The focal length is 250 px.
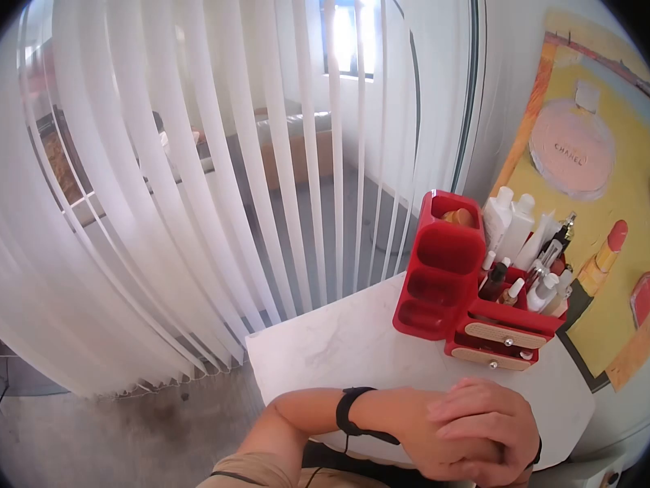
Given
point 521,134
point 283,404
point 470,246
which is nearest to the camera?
point 283,404

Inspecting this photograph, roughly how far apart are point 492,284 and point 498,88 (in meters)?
1.041

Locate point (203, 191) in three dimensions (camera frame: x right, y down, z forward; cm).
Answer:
(-32.0, -14.3, 59.2)

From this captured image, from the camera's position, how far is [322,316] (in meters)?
0.537

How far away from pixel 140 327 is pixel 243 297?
0.460m

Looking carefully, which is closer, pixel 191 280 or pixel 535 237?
pixel 535 237

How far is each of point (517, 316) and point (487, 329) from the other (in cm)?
6.5

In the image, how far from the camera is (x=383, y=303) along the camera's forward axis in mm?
557

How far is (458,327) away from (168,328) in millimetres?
1083

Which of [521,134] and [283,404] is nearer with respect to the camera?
[283,404]

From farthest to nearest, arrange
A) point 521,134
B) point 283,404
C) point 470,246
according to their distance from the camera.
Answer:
point 521,134 → point 470,246 → point 283,404

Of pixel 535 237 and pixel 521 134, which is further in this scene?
pixel 521 134

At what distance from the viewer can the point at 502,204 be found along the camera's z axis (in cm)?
35.3

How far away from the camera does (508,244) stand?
0.370 metres

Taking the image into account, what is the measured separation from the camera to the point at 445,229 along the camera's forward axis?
36.4 centimetres

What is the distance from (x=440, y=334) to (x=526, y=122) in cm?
88.5

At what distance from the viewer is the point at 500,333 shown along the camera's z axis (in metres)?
0.354

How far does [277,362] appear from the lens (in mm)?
468

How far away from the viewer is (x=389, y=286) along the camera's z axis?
23.17 inches

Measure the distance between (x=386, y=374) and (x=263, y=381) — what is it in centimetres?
24.9

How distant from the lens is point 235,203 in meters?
0.677

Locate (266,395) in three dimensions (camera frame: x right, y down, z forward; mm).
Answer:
(-113, 296, 413)

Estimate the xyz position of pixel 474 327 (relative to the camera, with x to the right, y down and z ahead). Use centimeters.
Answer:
(27.4, 14.7, 37.4)
